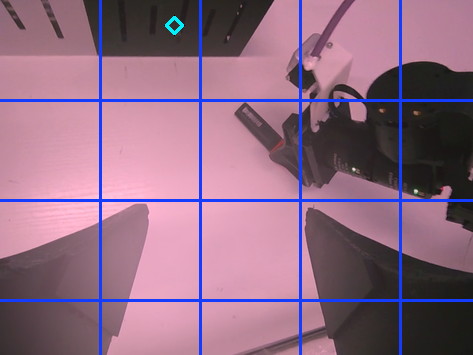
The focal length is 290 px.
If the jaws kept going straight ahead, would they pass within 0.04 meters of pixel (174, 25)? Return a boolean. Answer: False
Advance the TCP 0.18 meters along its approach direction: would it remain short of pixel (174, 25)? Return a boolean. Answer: True
